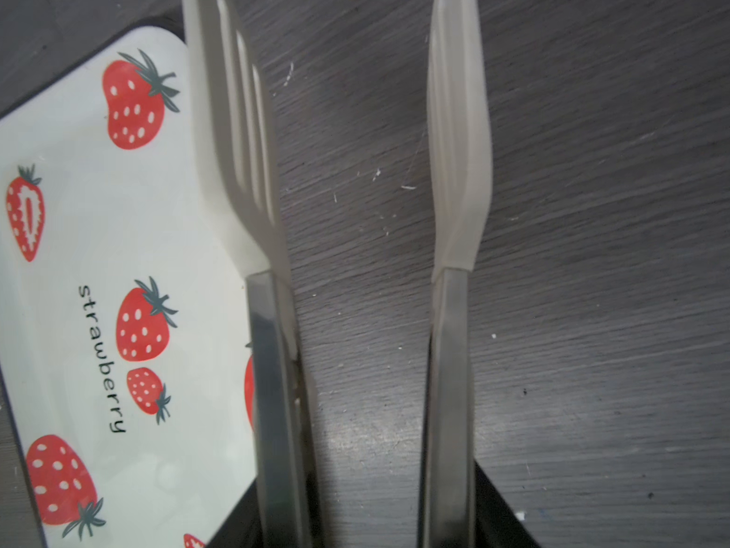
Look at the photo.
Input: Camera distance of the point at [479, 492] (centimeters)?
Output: 7.2 centimeters.
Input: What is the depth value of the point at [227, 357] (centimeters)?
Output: 20.0 centimeters.
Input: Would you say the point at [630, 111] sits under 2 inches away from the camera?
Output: Nope.
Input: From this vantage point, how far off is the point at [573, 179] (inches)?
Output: 5.3 inches.
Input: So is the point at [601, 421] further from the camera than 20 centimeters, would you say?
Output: Nope.
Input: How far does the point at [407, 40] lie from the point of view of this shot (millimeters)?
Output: 151 millimeters.
